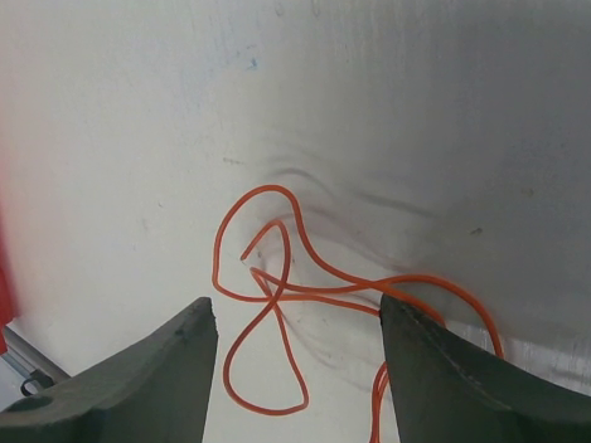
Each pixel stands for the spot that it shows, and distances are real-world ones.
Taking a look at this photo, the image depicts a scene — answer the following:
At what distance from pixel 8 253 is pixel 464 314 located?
1.371 feet

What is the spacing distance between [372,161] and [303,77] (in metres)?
0.03

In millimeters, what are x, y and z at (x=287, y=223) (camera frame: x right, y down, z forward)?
(-2, 1, 165)

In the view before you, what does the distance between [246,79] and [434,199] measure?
2.62 inches

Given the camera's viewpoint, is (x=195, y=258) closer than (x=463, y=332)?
No

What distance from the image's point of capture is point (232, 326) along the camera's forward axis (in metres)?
0.22

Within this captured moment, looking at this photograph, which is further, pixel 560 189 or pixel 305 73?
pixel 305 73

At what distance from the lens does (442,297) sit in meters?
0.14

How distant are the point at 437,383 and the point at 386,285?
6.0cm

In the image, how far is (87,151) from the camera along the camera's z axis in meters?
0.24

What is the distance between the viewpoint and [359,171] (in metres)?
0.14

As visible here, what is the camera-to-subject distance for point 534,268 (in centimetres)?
11.4

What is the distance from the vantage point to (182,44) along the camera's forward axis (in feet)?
0.53

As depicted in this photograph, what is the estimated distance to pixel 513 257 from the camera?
0.383ft

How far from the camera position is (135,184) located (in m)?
0.22

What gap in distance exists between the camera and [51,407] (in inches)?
2.77

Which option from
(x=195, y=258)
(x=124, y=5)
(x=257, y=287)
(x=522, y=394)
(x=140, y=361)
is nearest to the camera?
(x=522, y=394)

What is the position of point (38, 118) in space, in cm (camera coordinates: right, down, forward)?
(-13.4, -5.3, 26.0)

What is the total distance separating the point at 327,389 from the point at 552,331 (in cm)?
10.1

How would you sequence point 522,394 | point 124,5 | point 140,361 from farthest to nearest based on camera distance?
point 124,5
point 140,361
point 522,394

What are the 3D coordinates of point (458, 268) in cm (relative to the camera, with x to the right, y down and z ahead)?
(4.3, 1.3, 12.9)

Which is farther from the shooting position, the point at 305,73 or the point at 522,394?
the point at 305,73

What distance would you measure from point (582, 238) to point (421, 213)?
1.51 inches
